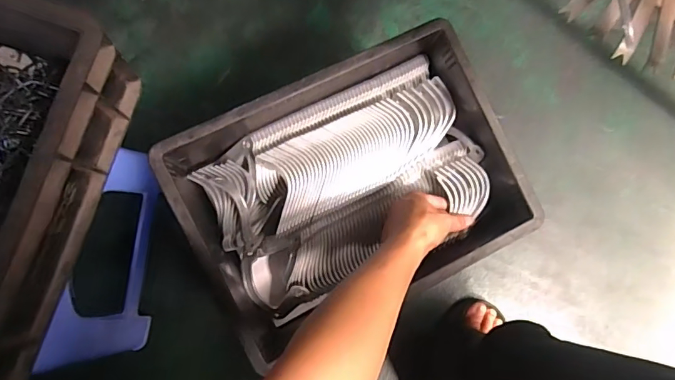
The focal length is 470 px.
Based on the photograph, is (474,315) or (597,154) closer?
(474,315)

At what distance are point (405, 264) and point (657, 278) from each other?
1.843ft

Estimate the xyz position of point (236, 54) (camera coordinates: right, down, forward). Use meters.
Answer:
(-0.147, -0.199, 0.707)

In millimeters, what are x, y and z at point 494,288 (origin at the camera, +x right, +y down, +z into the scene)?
(245, 154, 718)

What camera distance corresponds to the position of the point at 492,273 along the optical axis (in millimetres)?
718

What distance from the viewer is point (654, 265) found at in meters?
0.723

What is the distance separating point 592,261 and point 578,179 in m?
0.132

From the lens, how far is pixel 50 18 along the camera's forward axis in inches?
12.70

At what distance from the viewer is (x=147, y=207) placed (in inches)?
24.26

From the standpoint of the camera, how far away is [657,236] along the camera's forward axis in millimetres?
729

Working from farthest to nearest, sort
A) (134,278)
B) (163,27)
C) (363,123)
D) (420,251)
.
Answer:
(163,27) → (134,278) → (363,123) → (420,251)

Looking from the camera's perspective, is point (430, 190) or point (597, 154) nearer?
point (430, 190)

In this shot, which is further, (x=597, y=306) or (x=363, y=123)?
(x=597, y=306)

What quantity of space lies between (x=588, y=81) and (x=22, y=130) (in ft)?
2.463

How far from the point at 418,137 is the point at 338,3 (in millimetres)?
312

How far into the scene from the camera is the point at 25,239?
327mm

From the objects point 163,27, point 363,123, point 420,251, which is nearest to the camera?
point 420,251

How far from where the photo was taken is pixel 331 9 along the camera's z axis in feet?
2.377

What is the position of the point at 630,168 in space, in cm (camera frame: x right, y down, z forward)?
(48.1, -3.6, 74.5)

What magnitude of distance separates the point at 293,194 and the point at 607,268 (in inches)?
20.74

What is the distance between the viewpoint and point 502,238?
489 mm

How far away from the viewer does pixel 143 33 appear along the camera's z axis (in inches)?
27.58

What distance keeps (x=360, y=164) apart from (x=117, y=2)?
452 mm
